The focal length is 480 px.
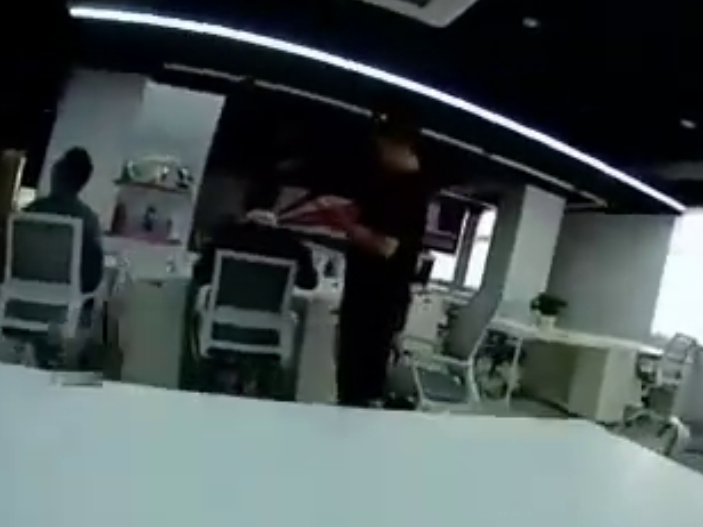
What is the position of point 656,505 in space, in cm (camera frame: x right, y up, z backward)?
(46.5, -38.8, -58.0)

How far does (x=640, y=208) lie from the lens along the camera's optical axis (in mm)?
4763

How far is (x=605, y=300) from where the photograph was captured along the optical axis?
4915 mm

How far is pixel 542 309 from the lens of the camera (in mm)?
4196

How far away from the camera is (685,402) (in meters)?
1.564

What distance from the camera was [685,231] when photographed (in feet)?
14.125

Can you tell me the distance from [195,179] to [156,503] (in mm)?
3488

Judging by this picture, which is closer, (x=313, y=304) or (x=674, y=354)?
(x=313, y=304)

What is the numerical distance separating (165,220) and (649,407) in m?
4.446

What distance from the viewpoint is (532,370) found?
13.858ft

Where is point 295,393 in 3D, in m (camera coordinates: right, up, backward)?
(-0.372, -0.772, -2.905)

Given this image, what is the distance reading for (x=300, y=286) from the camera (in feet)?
8.563

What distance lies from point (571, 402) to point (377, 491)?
379.1 cm

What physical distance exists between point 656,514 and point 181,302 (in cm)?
273.5

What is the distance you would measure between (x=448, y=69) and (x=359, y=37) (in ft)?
2.365

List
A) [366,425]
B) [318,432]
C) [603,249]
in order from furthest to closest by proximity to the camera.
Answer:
[603,249] > [366,425] > [318,432]

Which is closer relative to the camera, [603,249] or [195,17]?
[195,17]

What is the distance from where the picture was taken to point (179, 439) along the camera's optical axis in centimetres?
65.3

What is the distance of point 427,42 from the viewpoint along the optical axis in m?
3.069

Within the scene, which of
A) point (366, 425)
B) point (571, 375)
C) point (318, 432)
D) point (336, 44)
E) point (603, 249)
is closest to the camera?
point (318, 432)

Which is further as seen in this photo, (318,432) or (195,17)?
(195,17)

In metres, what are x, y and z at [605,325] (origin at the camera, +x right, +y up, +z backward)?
(2.848, -0.670, -4.842)

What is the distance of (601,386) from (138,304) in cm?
356.9
